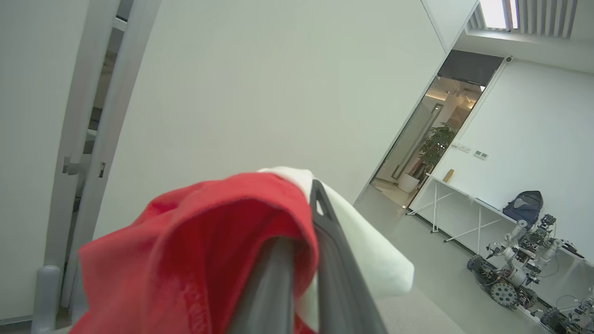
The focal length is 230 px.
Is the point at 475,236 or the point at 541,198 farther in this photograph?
the point at 475,236

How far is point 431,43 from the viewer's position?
86.2 cm

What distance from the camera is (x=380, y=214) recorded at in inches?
121.41

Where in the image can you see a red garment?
(194, 250)

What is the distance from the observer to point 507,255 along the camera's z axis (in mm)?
2244

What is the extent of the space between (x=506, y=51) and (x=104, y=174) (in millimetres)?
4117

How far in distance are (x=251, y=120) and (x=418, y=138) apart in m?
4.175

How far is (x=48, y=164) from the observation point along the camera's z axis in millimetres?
393

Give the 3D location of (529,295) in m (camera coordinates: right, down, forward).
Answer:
(2.306, 1.268, 2.123)

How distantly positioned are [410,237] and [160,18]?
3.136 meters

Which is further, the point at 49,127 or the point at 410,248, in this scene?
the point at 410,248

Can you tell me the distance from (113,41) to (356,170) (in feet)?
2.871

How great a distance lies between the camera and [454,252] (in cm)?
294.2

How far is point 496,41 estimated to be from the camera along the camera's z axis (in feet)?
8.907

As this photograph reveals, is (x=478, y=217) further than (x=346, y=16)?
Yes

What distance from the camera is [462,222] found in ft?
10.143

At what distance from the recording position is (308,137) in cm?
72.7

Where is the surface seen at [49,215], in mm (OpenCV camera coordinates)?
(-489, 95, 430)
